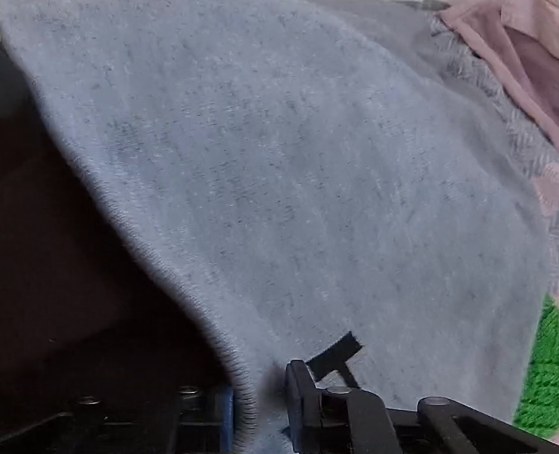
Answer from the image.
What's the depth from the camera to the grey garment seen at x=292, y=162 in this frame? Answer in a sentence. The distance from the camera to the grey garment seen at x=292, y=162 is 16.8 centimetres.
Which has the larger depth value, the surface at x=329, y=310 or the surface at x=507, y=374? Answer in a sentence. In this photo, of the surface at x=329, y=310 and the surface at x=507, y=374, the more distant one is the surface at x=507, y=374.
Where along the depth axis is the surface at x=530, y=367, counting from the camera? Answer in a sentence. The distance between the lens and the surface at x=530, y=367 is 20.1 centimetres.
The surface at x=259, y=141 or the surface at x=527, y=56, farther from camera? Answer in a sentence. When the surface at x=259, y=141 and the surface at x=527, y=56 are compared by camera distance, the farther is the surface at x=527, y=56.
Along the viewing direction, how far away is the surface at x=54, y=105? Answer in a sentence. In camera coordinates, the surface at x=54, y=105 has a depth of 13.0 centimetres.
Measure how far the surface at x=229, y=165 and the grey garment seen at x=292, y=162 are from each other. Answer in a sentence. The surface at x=229, y=165 and the grey garment seen at x=292, y=162 are 2.6 centimetres apart.
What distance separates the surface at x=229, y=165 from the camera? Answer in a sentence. The camera is separated from the surface at x=229, y=165 by 15.6 centimetres.
